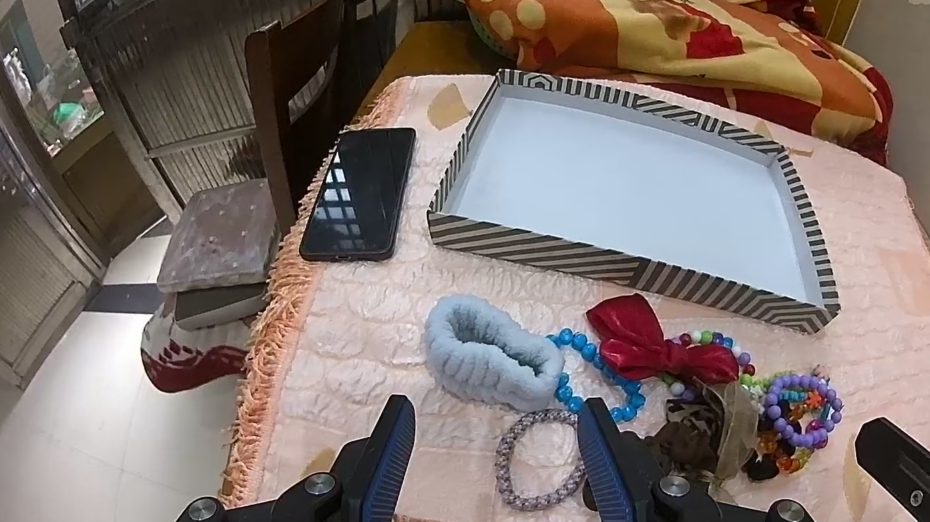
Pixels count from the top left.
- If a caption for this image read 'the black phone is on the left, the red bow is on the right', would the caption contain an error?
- No.
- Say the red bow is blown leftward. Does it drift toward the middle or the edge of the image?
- The middle.
